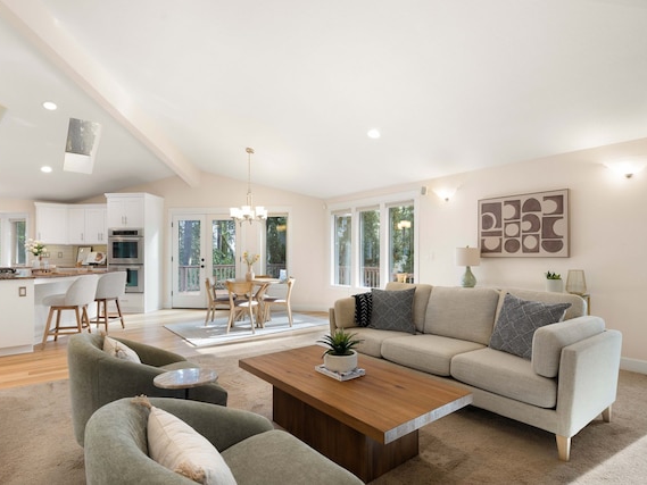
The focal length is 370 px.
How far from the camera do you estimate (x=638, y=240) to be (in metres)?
3.82

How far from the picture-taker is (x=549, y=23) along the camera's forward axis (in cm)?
272

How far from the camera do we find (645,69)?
300 cm

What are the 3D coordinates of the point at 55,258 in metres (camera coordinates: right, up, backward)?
(-6.07, -0.36, -8.11)

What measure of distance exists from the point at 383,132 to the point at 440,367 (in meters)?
2.96

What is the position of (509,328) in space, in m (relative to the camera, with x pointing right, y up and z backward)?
(1.41, -0.66, -2.85)

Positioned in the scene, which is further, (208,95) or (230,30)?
(208,95)

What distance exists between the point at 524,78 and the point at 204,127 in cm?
423

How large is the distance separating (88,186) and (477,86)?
778cm

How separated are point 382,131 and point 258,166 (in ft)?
9.63

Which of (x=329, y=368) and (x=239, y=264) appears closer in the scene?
(x=329, y=368)

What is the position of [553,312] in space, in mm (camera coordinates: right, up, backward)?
(1640, -505, -2698)

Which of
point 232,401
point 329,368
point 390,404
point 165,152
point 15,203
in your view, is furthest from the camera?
point 15,203

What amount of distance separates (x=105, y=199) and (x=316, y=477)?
8.85 meters

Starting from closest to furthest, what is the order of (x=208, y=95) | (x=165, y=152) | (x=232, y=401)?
(x=232, y=401) < (x=208, y=95) < (x=165, y=152)

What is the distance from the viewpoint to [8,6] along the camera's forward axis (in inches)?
117

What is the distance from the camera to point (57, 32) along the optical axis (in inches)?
138

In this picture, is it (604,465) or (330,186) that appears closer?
(604,465)

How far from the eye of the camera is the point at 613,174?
399 cm

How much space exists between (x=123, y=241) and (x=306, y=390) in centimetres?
668

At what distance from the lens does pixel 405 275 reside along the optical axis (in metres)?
6.22

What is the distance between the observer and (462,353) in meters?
2.85

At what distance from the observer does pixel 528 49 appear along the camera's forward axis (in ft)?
9.74
